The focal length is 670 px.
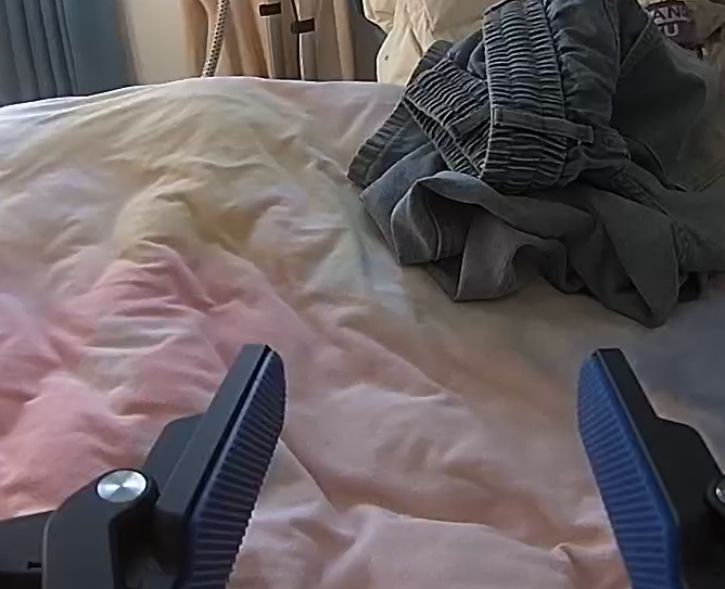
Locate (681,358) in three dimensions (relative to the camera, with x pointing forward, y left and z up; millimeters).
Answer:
(353, -183, -42)

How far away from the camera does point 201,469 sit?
3.53 inches

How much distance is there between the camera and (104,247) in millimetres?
435

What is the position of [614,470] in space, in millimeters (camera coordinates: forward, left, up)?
(97, -39, -29)

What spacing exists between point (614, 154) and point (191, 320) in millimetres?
277

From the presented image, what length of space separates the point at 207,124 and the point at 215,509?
48.2 centimetres

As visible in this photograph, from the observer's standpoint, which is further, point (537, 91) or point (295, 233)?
point (295, 233)

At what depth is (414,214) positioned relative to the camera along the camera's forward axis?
1.296 ft

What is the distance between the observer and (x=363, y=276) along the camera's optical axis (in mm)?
411

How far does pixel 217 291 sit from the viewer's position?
1.337ft

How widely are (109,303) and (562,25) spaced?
351 mm

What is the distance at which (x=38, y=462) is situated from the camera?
0.30 m

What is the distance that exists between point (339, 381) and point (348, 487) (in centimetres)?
6.9

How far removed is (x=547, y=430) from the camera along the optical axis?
0.32 metres

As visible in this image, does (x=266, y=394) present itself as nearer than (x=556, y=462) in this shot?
Yes

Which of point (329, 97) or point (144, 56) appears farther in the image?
point (144, 56)

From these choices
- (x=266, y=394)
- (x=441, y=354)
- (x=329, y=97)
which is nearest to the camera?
(x=266, y=394)

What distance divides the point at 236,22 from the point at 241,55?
0.268 feet

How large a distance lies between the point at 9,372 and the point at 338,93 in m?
0.37

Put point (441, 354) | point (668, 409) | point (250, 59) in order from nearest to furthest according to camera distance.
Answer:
point (668, 409) → point (441, 354) → point (250, 59)

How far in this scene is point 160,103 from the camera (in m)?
0.56

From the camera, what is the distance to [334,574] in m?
0.26

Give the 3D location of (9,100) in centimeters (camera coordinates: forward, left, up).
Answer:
(158.7, 98.9, 49.3)
